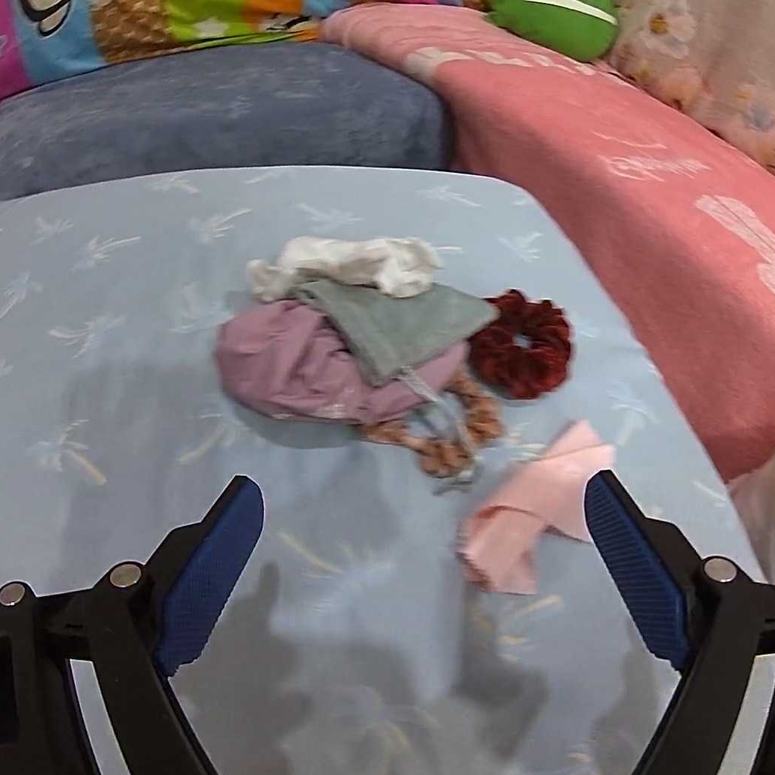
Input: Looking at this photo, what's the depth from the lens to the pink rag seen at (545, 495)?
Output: 21.7 cm
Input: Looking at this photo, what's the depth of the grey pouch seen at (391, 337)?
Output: 23.3 cm
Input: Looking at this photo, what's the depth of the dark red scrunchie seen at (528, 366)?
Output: 25.9 cm
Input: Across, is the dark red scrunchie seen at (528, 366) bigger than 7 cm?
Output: nope
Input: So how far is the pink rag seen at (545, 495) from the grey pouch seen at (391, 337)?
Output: 11.2 cm
